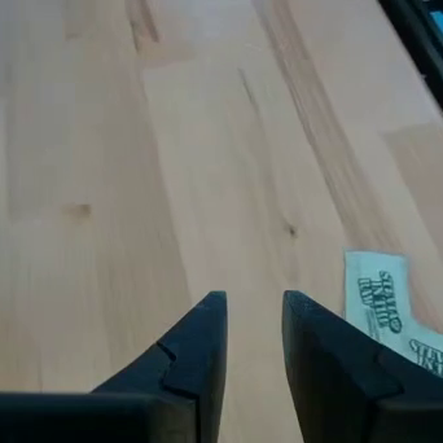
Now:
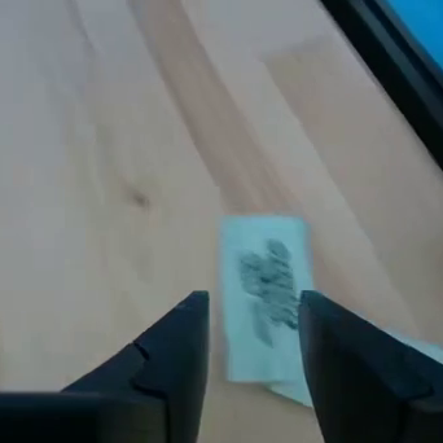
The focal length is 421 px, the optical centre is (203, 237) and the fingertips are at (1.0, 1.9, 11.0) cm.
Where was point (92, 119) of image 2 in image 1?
[258, 168]
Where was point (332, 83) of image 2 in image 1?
[434, 159]
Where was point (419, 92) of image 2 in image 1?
out of view
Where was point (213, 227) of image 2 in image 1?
[340, 256]
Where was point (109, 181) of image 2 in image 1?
[269, 215]
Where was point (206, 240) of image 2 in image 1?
[336, 265]
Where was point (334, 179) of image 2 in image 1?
[430, 232]
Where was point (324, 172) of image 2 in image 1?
[423, 226]
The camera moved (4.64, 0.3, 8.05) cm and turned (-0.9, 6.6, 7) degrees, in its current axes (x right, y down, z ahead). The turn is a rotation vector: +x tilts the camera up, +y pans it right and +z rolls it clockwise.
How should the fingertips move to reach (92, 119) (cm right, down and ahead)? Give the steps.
In image 1: (258, 168)
Lens distortion: small
Corrected for the turn = (258, 168) rotated by (0.9, -6.6, -7) degrees = (200, 159)
Parallax in x = 200 − 92 = 108 px
Pixels from centre = 200 − 203 = -3 px
Depth = (focal length × move right − pixels from centre × move ahead) / parallax = (421 × 4.64 − (-3) × 8.05) / 108 = (1953.44 − (-24.15)) / 108 = 1977.59 / 108 = 18.3 cm
Right of the camera = (x − centre x) × depth / focal length = (92 − 203) × 18.3 / 421 = -4.8 cm
Down from the camera = (y − centre y) × depth / focal length = (119 − 237) × 18.3 / 421 = -5.1 cm
From the fingertips = (right, down, depth) − fingertips = (-4.8, -5.1, 18.3) − (1.0, 1.9, 11.0) = (-5.8, -7.0, 7.3) cm
Between the fingers? no
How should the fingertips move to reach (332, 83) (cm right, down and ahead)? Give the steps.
In image 1: (434, 159)
Lens distortion: small
Corrected for the turn = (434, 159) rotated by (0.9, -6.6, -7) degrees = (364, 133)
Parallax in y = 133 − 83 = 50 px
Pixels from centre = 133 − 237 = -104 px
Depth = (focal length × move down − pixels from centre × move ahead) / parallax = (421 × 0.3 − (-104) × 8.05) / 50 = (126.3 − (-837.2)) / 50 = 963.5 / 50 = 19.3 cm
Right of the camera = (x − centre x) × depth / focal length = (332 − 203) × 19.3 / 421 = 5.9 cm
Down from the camera = (y − centre y) × depth / focal length = (83 − 237) × 19.3 / 421 = -7.1 cm
From the fingertips = (right, down, depth) − fingertips = (5.9, -7.1, 19.3) − (1.0, 1.9, 11.0) = (4.9, -9.0, 8.3) cm
Between the fingers? no
